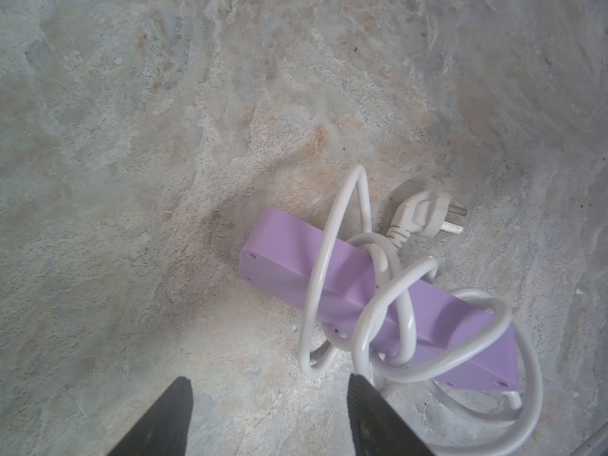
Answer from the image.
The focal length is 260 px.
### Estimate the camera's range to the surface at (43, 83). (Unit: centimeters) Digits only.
15.8

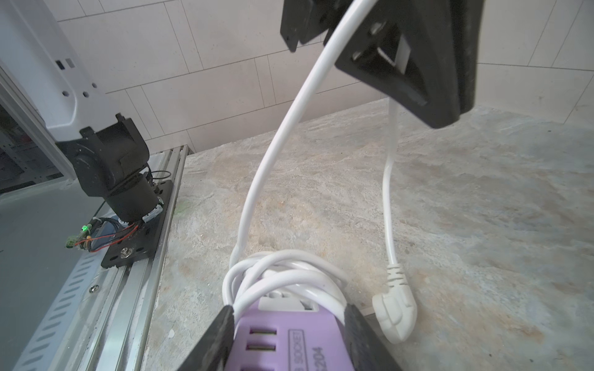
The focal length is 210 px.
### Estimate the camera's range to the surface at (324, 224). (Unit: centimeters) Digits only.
29.3

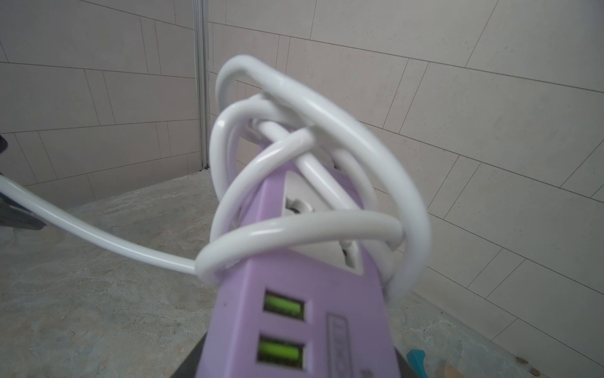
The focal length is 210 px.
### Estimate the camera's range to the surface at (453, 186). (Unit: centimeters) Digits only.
44.5

